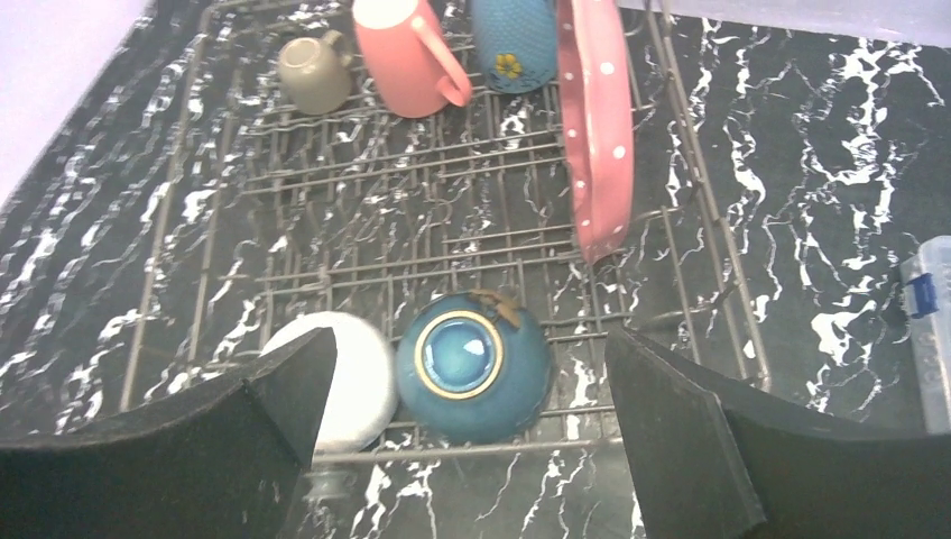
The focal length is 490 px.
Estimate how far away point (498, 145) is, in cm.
47.6
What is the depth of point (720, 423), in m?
0.080
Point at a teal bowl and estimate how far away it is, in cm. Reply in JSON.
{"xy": [473, 365], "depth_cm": 32.2}
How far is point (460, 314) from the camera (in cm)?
33.7
